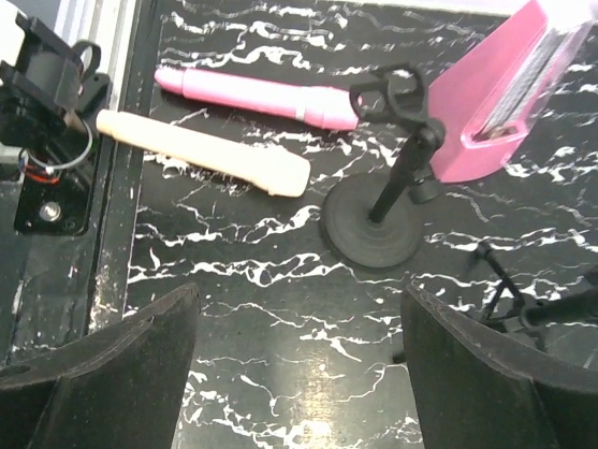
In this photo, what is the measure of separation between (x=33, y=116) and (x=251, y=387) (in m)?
0.304

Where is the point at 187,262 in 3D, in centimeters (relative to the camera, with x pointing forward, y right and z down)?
(43.3, -11.5, 3.9)

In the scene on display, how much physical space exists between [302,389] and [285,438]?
0.047m

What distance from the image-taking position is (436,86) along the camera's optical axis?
46.6cm

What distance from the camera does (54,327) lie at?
1.321 ft

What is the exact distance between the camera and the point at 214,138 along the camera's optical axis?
0.452m

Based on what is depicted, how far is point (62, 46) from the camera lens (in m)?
0.363

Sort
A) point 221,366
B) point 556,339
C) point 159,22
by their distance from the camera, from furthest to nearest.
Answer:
point 159,22, point 556,339, point 221,366

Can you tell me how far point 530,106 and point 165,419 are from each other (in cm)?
43.9

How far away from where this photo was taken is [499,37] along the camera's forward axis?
1.224ft

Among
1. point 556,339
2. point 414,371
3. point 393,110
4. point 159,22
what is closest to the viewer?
point 414,371

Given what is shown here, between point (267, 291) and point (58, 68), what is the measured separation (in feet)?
0.891

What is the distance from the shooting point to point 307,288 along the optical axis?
0.435 meters

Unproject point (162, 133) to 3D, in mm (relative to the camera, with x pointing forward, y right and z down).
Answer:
(451, -145, -96)

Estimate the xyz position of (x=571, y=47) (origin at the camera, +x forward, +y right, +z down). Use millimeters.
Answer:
(356, 231, -149)

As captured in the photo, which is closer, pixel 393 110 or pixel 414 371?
pixel 414 371

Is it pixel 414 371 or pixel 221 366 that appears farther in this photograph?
pixel 221 366

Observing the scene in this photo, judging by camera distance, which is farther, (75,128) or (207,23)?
(207,23)

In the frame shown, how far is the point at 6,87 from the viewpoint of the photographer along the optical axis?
1.062ft

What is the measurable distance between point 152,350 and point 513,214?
1.582ft

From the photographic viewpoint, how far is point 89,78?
1.613 ft

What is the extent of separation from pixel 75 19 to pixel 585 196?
0.665 meters

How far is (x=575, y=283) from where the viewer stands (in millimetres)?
465
